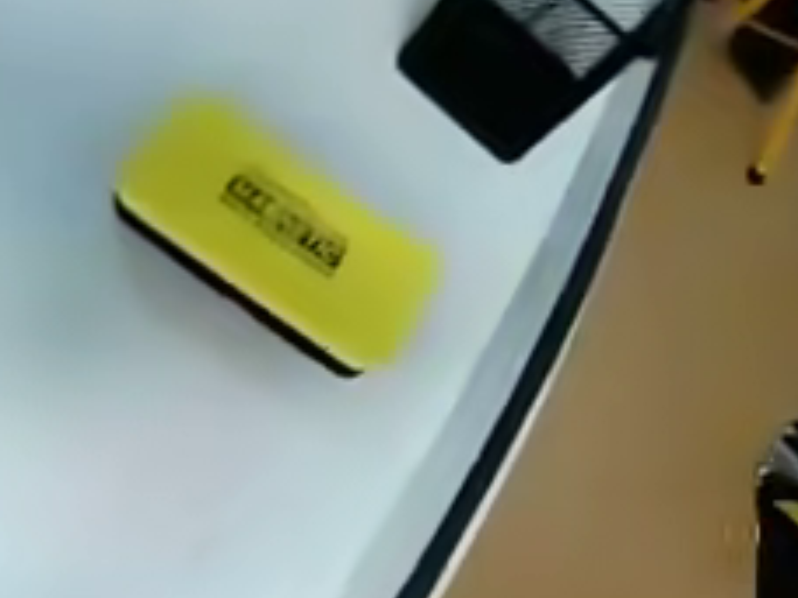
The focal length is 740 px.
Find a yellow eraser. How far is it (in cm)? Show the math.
Pixel: (211, 183)
Edges: (145, 140), (412, 332)
Span in the image = √((412 − 145)² + (332 − 140)²) = 329 px
Physical span ≈ 11.1 cm
Depth = focal length × physical span / span in the image = 740 × 11.1 / 329 = 25.0 cm
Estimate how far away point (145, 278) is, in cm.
25.0
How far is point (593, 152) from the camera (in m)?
0.344
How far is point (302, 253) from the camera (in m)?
0.244
